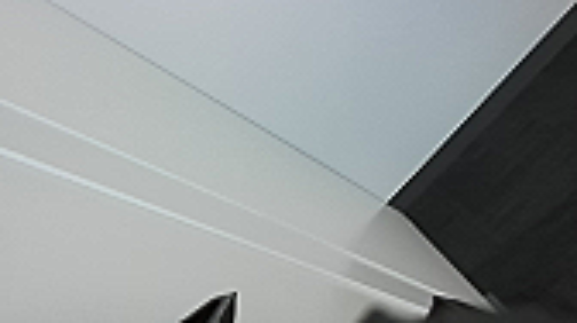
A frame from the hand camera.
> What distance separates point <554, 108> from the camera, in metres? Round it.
0.91 metres.
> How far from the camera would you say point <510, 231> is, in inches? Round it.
34 inches.
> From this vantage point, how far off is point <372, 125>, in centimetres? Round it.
97 centimetres.
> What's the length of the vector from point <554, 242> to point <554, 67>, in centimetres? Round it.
57 centimetres.
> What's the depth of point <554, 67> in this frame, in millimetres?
955 millimetres.
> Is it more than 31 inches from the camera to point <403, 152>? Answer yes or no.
Yes.
